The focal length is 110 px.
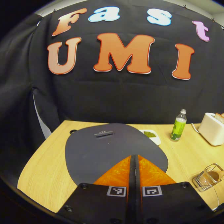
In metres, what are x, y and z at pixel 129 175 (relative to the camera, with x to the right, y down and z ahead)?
(0.016, 0.079, 0.095)

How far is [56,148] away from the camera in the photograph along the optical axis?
0.481m

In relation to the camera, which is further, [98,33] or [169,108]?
[169,108]

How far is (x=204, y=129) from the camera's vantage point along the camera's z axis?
19.11 inches

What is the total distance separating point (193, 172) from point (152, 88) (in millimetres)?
613

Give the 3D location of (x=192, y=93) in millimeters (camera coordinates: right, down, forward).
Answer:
(595, -165, 621)

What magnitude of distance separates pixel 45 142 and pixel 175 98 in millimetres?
928

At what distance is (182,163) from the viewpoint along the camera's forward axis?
12.85 inches

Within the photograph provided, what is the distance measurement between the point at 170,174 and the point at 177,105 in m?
0.590

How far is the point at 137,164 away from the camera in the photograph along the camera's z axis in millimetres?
119

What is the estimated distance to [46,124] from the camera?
0.992m

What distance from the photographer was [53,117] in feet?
3.200

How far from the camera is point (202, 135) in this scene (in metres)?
0.506

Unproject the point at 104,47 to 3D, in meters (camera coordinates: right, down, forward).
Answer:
(-0.073, -0.468, 0.569)

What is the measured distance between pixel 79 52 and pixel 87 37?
0.132 meters

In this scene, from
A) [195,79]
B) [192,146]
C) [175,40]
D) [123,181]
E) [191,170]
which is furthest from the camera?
[195,79]

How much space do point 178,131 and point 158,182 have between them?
51.9cm

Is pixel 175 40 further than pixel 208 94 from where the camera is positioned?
No

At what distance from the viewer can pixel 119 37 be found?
524 millimetres

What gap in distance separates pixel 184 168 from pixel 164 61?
70.5cm

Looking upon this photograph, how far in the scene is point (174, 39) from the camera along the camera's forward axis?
1.523 ft

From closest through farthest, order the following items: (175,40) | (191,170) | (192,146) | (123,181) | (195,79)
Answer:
(123,181), (191,170), (192,146), (175,40), (195,79)

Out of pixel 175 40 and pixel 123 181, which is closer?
pixel 123 181
